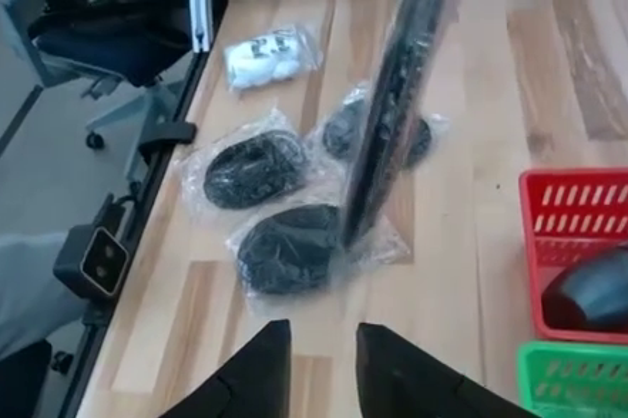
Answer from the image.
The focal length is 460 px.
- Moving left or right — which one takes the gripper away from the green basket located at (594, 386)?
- left
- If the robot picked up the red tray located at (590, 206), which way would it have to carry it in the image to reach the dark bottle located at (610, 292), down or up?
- down
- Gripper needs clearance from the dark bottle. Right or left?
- left
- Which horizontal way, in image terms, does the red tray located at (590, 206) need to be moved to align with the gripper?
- left
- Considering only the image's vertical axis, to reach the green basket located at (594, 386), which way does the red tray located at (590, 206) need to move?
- down
